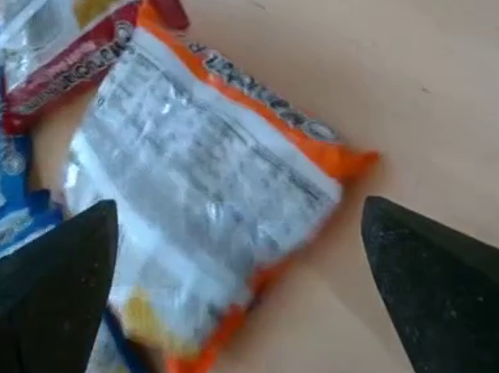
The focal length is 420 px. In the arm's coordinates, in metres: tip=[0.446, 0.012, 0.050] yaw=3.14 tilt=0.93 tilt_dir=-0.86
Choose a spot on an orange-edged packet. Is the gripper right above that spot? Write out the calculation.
Orange-edged packet: pixel (209, 166)
Going straight down, the gripper lands at: (314, 229)
Offset right in the image ≈ -0.029 m
Offset up in the image ≈ 0.022 m
Image right, in the arm's axes = (cos(yaw), sin(yaw)) = (cos(3.14), sin(3.14)) = (-1.000, 0.002)
Image up, in the arm's axes = (-sin(yaw), cos(yaw)) = (-0.002, -1.000)
Move = offset right × image right + offset up × image up = -0.029 × (-1.000, 0.002) + 0.022 × (-0.002, -1.000) = (0.029, -0.022) m
New position = tip + move = (0.446, 0.012) + (0.029, -0.022) = (0.475, -0.010) m
Distance to move = √(0.029² + (-0.022)²) = 0.036 m
Lined up (within 0.02 m)? 0.036 ≥ 0.02, so no
